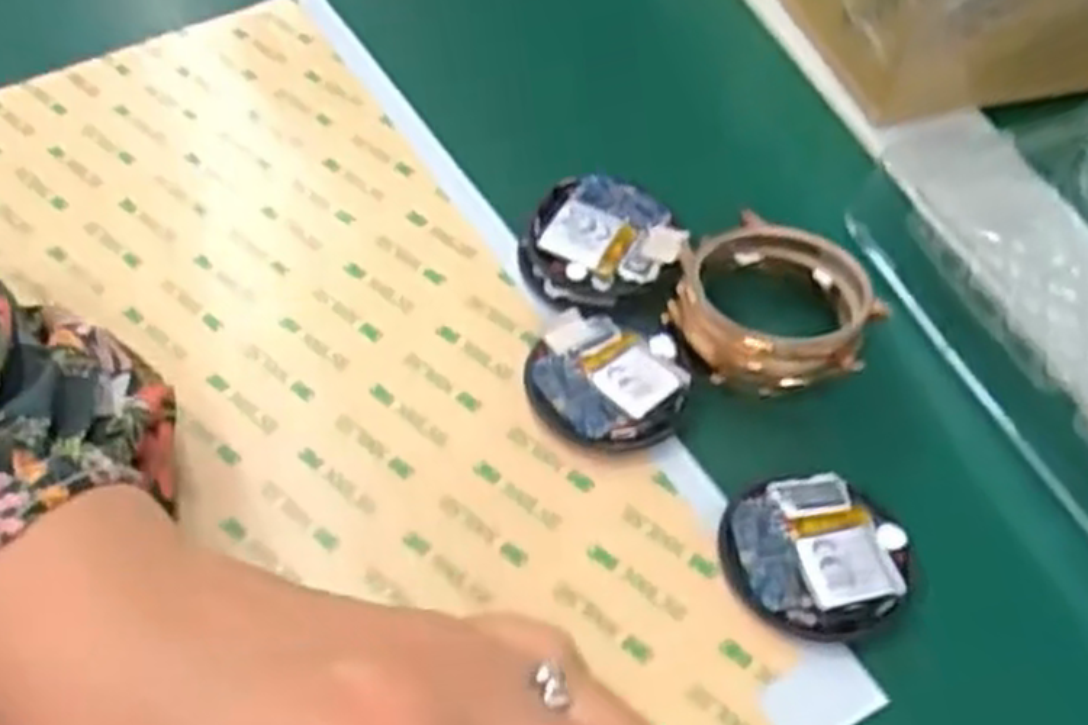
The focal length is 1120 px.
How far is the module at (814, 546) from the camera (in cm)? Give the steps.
Edge pixels: (719, 557), (910, 557)
Actual size ≈ 4.4 cm
Size in the image = 910 - 719 = 191 px
Distance = focal length · actual size / size in the image = 1120 · 4.4 / 191 = 25.8 cm
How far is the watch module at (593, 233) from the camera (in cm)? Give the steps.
Edge pixels: (520, 239), (688, 238)
Actual size ≈ 4.7 cm
Size in the image = √((688 - 520)² + (239 - 238)²) = 168 px
Distance = focal length · actual size / size in the image = 1120 · 4.7 / 168 = 31.3 cm
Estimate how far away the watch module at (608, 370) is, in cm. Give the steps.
Edge pixels: (523, 379), (692, 379)
Actual size ≈ 4.4 cm
Size in the image = 692 - 523 = 169 px
Distance = focal length · actual size / size in the image = 1120 · 4.4 / 169 = 29.2 cm
